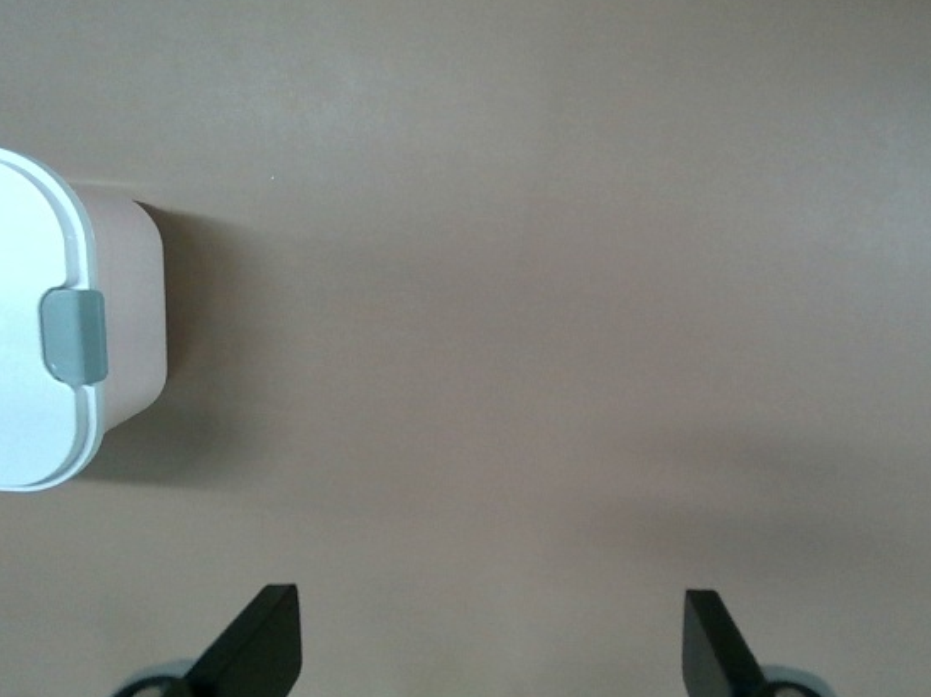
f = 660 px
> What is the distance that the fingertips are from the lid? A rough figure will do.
Roughly 42 cm.
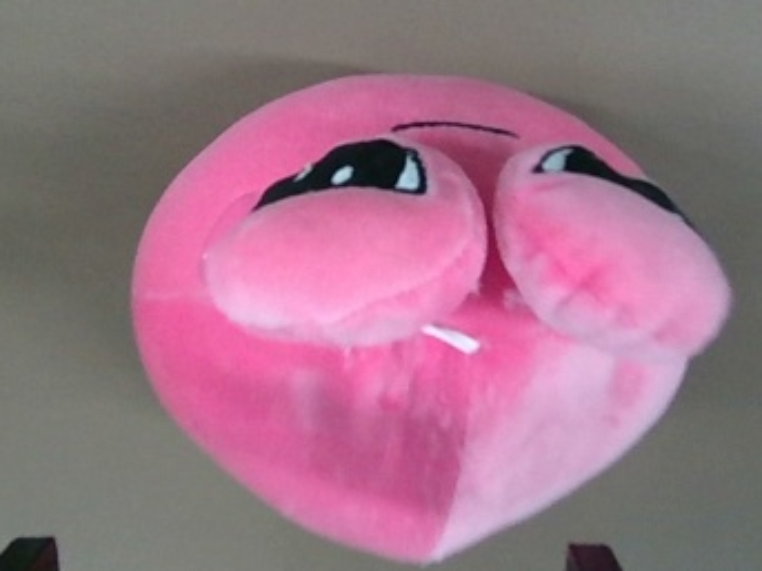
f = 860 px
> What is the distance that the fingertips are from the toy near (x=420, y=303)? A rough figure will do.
Roughly 5 cm.
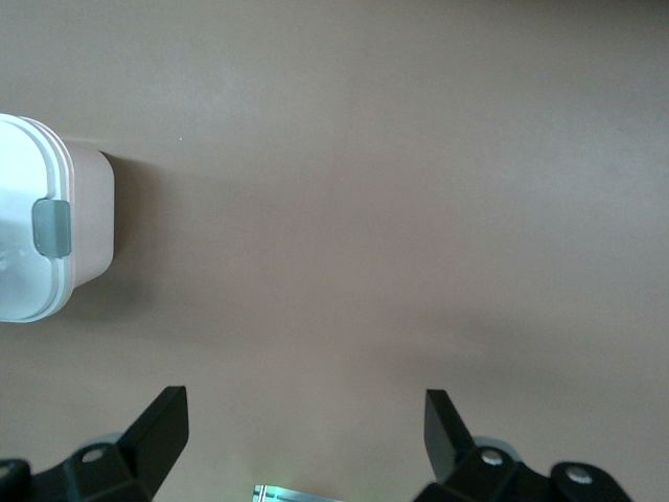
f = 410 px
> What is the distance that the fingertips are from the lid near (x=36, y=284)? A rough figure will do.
Roughly 45 cm.
